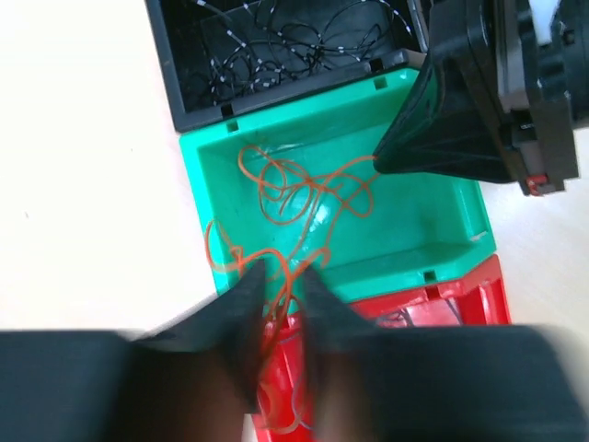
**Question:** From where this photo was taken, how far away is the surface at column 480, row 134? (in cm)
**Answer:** 16.5 centimeters

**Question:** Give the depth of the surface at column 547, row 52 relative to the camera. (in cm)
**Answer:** 10.3 centimeters

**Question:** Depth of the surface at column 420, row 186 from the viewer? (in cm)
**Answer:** 27.7 centimeters

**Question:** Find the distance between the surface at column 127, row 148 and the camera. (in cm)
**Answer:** 30.8 centimeters

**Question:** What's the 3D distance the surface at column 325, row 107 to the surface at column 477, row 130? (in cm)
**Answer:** 8.5 centimeters

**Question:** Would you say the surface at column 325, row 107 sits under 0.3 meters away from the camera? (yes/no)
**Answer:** Yes

